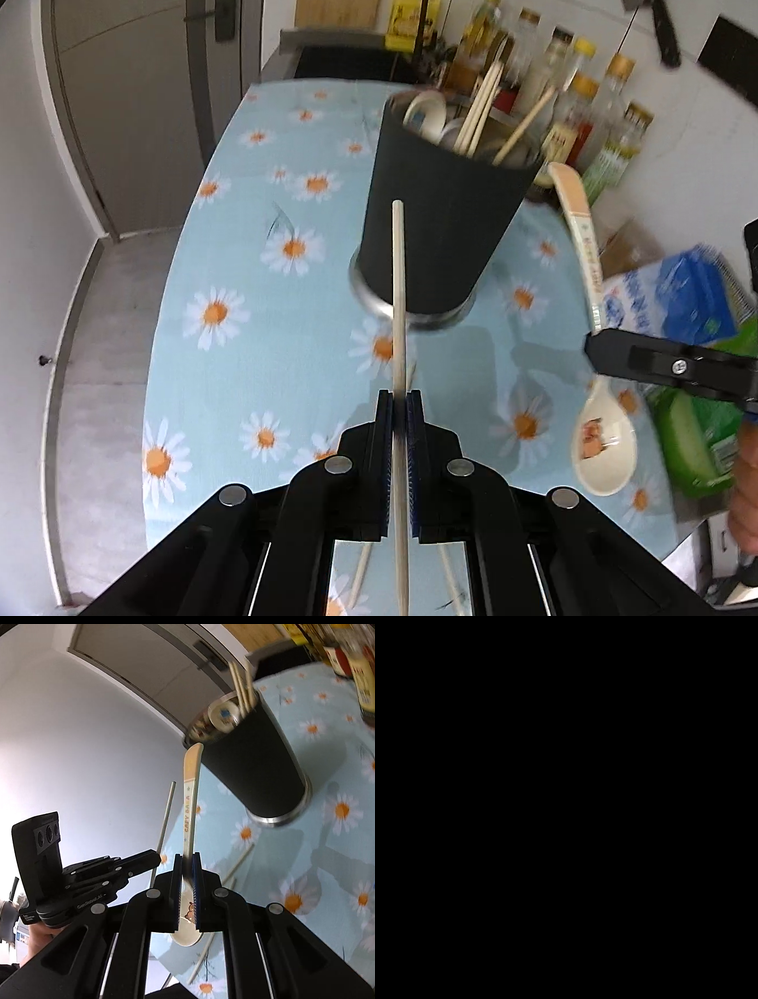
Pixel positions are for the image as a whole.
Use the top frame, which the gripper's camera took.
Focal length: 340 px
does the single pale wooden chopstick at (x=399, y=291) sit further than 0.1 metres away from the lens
Yes

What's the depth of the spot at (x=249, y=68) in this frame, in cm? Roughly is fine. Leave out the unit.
89

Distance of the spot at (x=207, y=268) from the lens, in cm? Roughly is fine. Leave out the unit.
29

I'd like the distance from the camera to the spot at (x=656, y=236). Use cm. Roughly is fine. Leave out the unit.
30

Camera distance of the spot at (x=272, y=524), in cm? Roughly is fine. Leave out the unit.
7

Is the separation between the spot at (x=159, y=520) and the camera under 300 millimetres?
Yes

